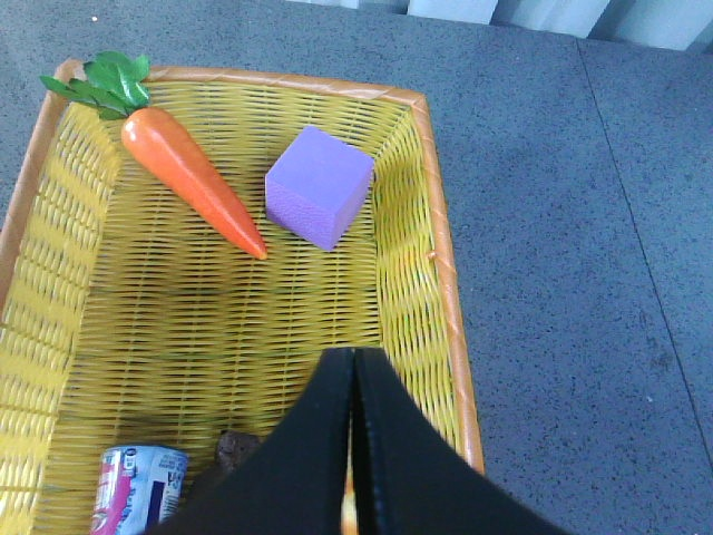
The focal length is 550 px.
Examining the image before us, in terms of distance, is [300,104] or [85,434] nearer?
[85,434]

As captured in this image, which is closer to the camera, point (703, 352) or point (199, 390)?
point (199, 390)

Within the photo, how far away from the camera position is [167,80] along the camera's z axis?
41.6cm

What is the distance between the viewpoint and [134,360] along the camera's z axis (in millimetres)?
375

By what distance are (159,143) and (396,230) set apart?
0.611 feet

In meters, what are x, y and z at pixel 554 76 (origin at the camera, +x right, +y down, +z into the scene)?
(0.215, -0.190, 0.591)

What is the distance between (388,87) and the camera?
1.487 ft

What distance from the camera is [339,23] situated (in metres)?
0.57

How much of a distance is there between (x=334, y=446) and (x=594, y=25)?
674 mm

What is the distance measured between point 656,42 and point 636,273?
32.6cm

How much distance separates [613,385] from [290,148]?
1.011 ft

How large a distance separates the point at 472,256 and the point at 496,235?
3.3cm

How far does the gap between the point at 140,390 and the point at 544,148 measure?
41.8cm

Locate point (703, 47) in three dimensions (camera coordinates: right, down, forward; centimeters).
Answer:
(41.1, -24.3, 64.7)

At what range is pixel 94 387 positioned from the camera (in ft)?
1.19

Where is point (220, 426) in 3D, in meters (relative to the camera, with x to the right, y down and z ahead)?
(-0.087, 0.113, 0.362)

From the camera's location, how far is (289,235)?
0.44 meters

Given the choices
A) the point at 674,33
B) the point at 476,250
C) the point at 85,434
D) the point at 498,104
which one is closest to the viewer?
the point at 85,434

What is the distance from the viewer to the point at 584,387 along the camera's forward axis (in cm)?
42.7

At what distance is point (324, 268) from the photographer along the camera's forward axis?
0.43m

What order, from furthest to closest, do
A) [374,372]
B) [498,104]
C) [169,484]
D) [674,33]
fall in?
[674,33]
[498,104]
[169,484]
[374,372]

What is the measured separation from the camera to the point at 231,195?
416 mm
